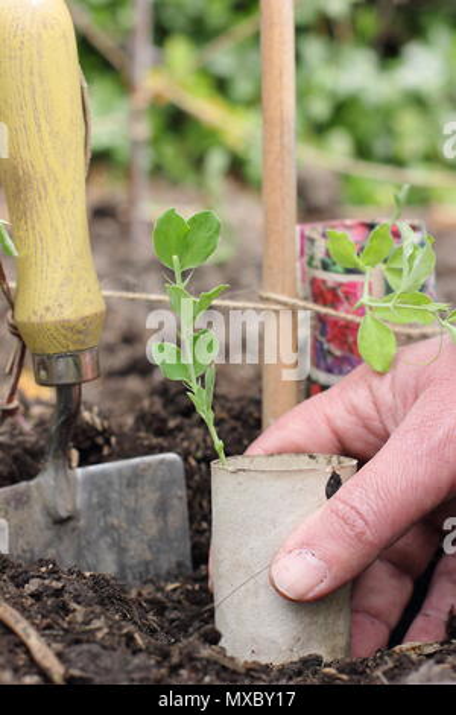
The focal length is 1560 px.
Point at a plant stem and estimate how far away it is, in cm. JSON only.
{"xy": [189, 358], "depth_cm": 50.4}
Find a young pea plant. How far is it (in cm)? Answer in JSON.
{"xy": [186, 306], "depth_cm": 50.2}
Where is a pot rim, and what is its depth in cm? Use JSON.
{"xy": [285, 463], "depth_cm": 52.2}
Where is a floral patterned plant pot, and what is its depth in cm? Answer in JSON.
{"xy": [338, 297], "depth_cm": 61.8}
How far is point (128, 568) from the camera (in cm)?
60.2
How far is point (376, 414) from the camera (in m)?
0.565
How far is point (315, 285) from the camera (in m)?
0.628
